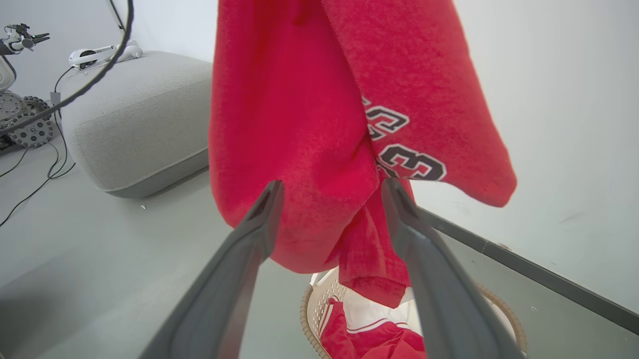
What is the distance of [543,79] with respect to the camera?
1.130ft

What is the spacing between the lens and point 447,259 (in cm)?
6.7

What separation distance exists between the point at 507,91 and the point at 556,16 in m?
0.112

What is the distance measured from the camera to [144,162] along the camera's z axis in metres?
0.743

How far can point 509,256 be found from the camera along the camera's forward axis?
1.630 feet

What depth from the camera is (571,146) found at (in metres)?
0.355

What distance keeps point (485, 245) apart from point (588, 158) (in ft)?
0.836

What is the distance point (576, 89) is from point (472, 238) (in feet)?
1.131

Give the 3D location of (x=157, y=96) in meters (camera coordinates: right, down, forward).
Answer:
(-0.454, -0.219, 0.671)

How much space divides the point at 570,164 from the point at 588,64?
14.9 centimetres

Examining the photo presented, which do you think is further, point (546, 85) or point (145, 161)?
point (145, 161)

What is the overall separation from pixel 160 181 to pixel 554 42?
0.991 metres

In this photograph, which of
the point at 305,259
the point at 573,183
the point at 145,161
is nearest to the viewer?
the point at 305,259

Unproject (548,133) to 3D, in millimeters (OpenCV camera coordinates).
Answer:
(354, -64, 369)

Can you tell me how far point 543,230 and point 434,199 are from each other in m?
0.208

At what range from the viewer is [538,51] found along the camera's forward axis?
0.335m

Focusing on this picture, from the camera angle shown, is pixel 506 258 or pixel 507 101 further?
pixel 506 258

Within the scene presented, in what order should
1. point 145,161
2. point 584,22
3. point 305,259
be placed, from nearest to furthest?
point 305,259
point 584,22
point 145,161

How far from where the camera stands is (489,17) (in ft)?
1.171

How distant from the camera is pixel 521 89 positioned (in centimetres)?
37.0

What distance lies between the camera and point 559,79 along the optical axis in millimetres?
332

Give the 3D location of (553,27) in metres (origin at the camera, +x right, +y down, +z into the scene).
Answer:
(0.311, -0.197, 0.311)
